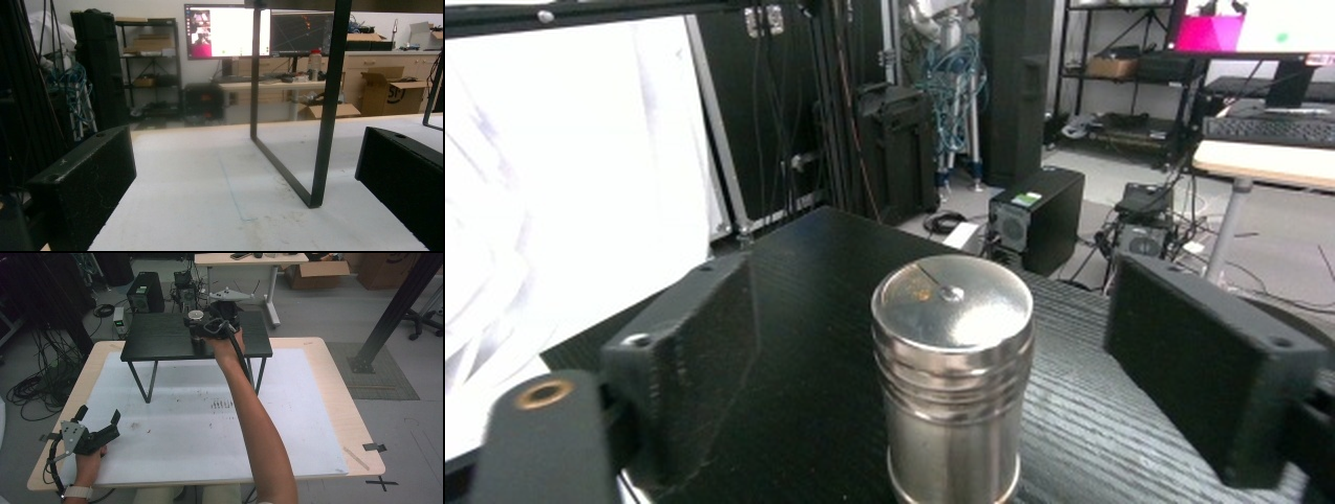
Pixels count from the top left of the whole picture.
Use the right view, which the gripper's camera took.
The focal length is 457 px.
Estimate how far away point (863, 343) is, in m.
0.216
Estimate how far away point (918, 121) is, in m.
2.008
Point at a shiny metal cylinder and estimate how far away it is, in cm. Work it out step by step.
Position in the image: (950, 382)
Opposite edges: (880, 378), (1027, 378)
Apparent span = 1027 - 880 = 147 px
Physical span ~ 3.6 cm
Distance from the camera = focal length * physical span / apparent span = 457 * 3.6 / 147 = 11.2 cm
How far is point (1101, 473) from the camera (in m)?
0.152
